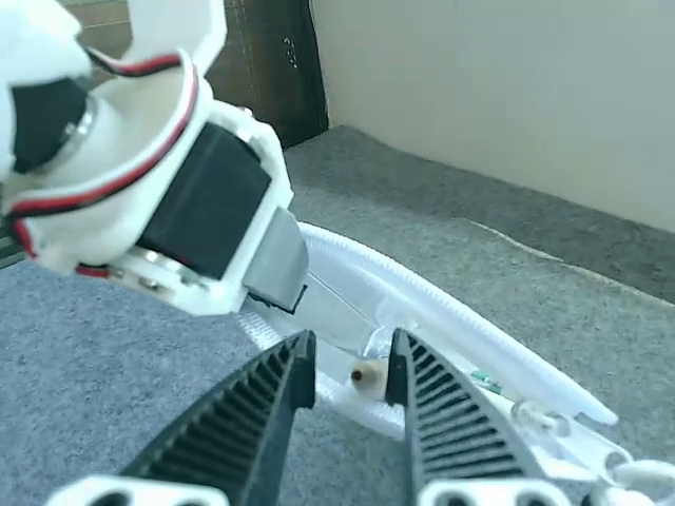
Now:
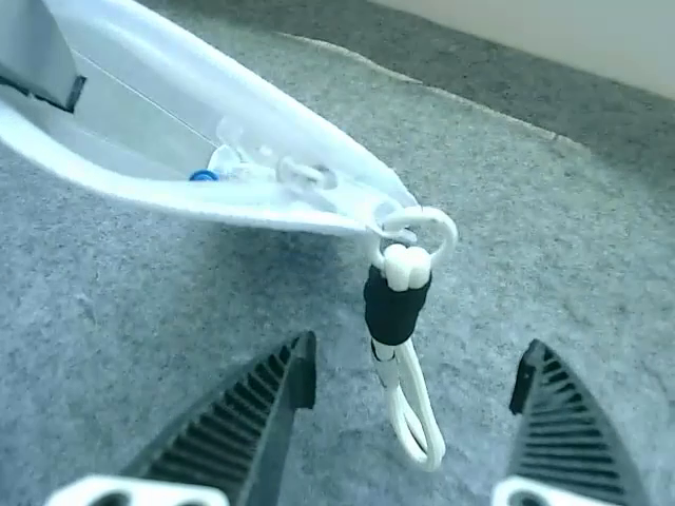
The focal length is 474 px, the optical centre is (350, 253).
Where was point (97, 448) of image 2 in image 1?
out of view
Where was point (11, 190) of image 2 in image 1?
[190, 342]
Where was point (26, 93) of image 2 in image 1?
[269, 304]
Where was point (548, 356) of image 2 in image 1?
on the gripper
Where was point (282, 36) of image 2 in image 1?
[422, 212]
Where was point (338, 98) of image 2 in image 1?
[478, 272]
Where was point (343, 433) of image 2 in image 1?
out of view
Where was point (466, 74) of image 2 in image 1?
[610, 254]
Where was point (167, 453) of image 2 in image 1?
on the gripper
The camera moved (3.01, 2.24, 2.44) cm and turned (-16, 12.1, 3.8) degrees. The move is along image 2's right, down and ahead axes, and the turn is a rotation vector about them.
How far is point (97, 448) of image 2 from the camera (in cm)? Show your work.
Match in image 1: out of view, so can't triangulate
Estimated depth: about 22.2 cm
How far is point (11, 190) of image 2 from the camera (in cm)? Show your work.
Match in image 1: (190, 342)
Lens distortion: small
With the camera's turn undone = (190, 342) rotated by (16, -12.1, -3.8) degrees = (74, 225)
Parallax in x = 74 - 11 = 63 px
Pixels from centre = 74 - 350 = -276 px
Depth = (focal length * move right - pixels from centre * move ahead) / parallax = (474 * 3.01 - (-276) * 2.44) / 63 = (1426.74 - (-673.44)) / 63 = 2100.18 / 63 = 33.3 cm
